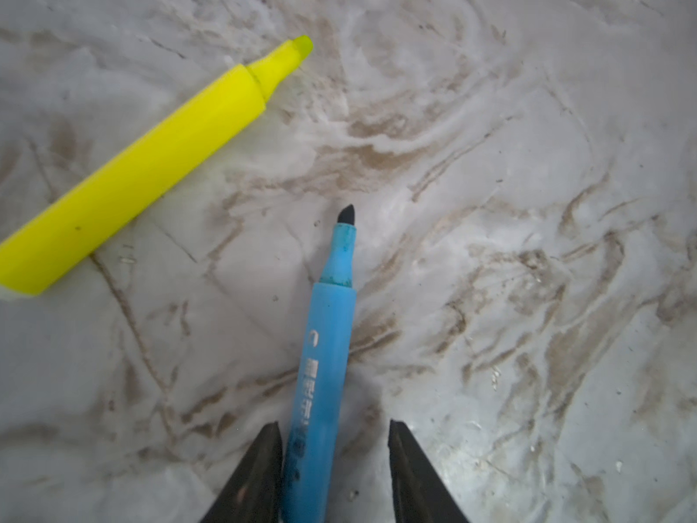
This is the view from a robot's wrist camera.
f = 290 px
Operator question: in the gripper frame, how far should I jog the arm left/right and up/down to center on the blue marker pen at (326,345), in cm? 0.3 centimeters to the left and 2.8 centimeters up
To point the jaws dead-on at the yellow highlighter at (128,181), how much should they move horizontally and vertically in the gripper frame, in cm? 6.3 centimeters to the left and 7.1 centimeters up
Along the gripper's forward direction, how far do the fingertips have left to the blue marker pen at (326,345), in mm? 11 millimeters
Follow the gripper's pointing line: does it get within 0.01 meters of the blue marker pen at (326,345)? no
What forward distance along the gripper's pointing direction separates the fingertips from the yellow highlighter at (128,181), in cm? 3.2 centimeters
